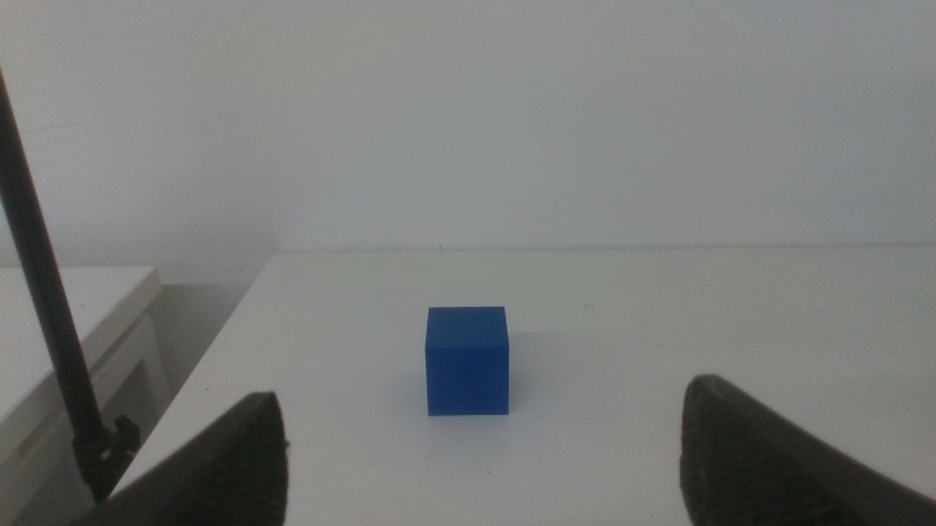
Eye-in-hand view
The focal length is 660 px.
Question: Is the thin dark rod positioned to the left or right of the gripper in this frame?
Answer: Left

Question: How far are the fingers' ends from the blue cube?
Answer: 29.8 cm

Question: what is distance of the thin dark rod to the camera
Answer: 46.6 cm

